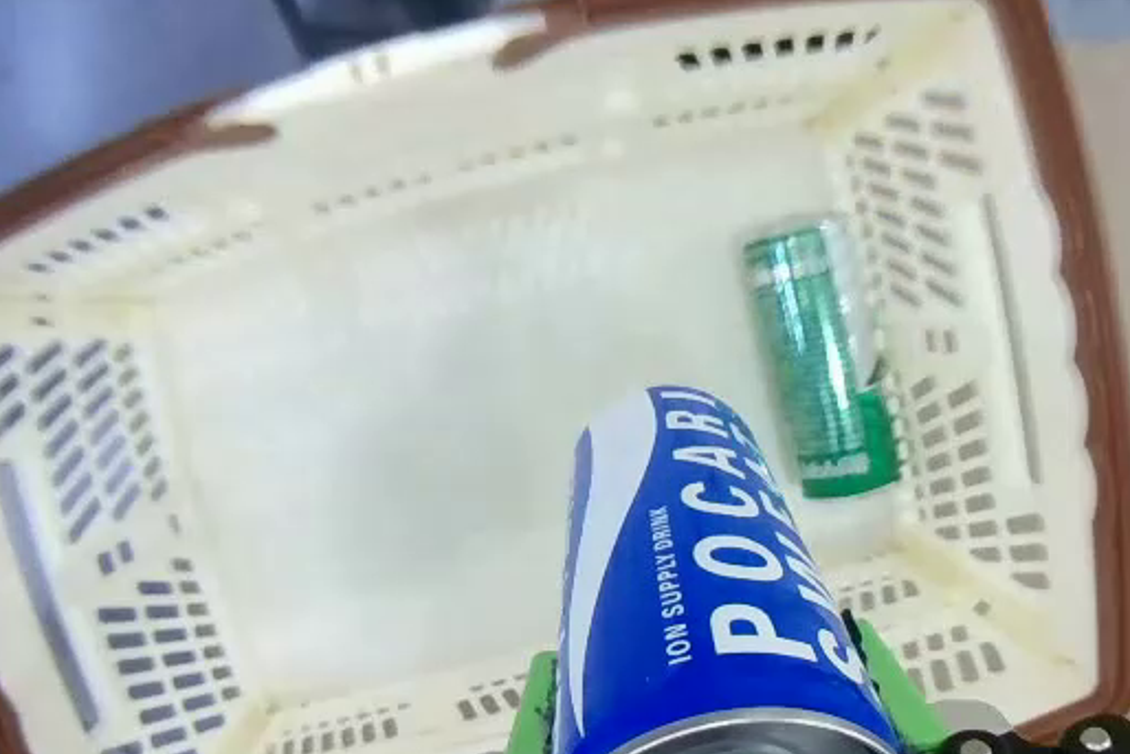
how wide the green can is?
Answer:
4.8 cm
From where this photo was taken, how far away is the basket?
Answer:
37.3 cm
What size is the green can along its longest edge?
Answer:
12.9 cm
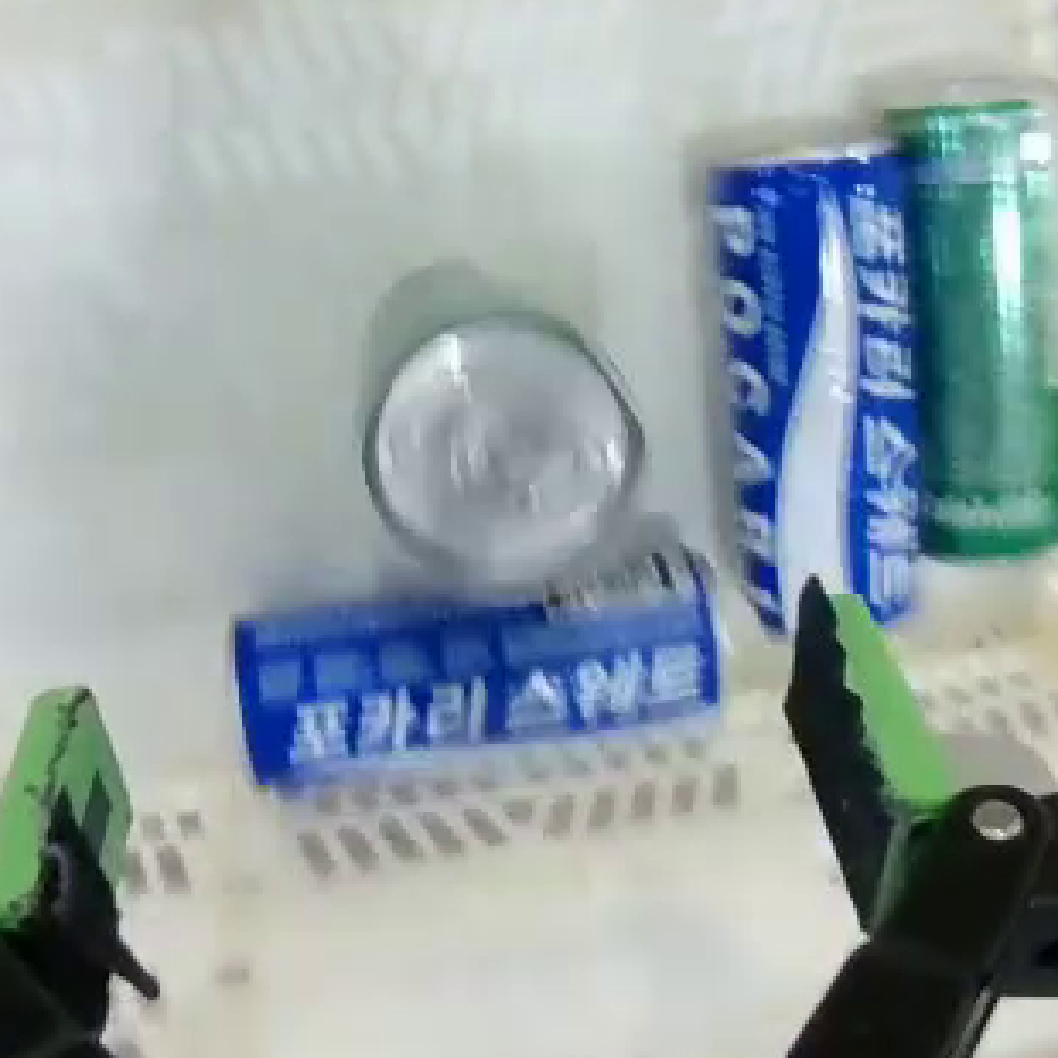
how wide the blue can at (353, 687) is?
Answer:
3.9 cm
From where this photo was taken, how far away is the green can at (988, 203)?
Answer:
29.8 cm
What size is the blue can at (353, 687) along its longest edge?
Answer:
12.8 cm
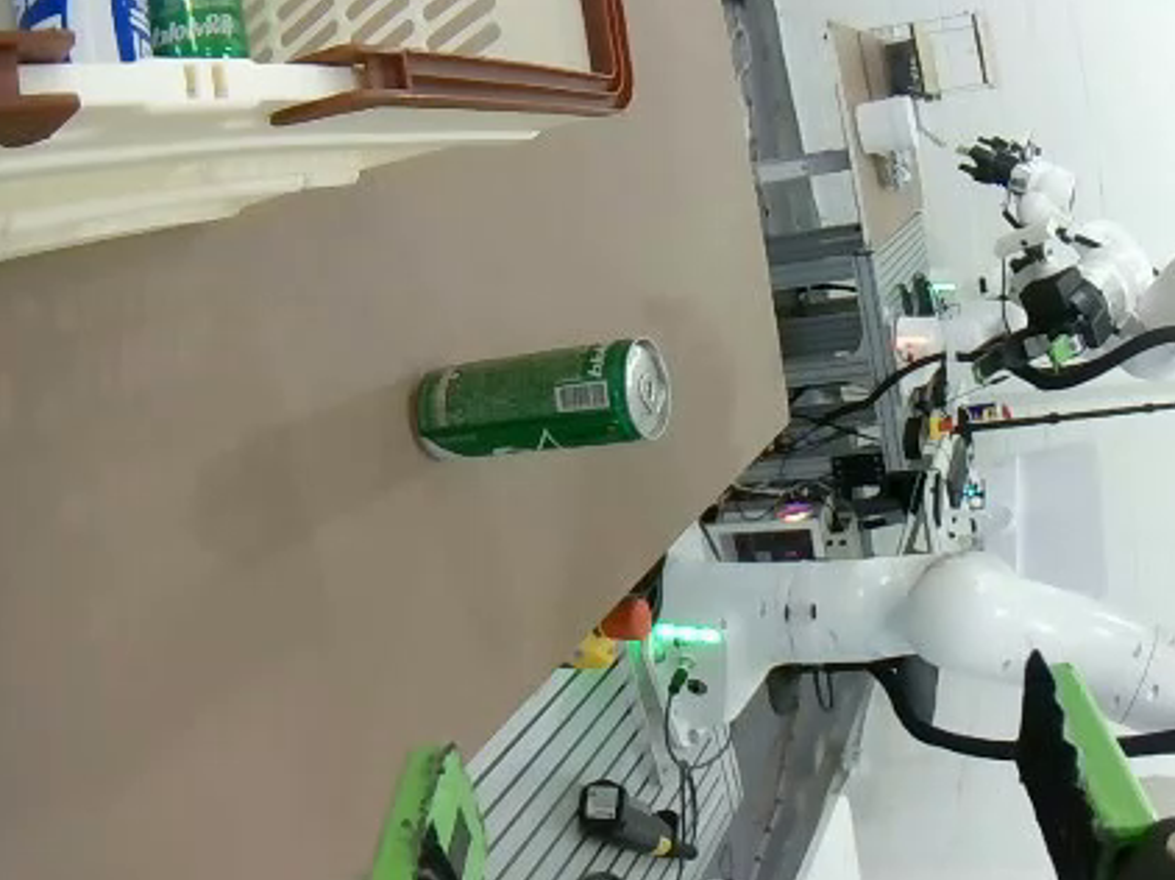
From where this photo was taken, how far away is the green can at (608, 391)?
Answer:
48.1 cm
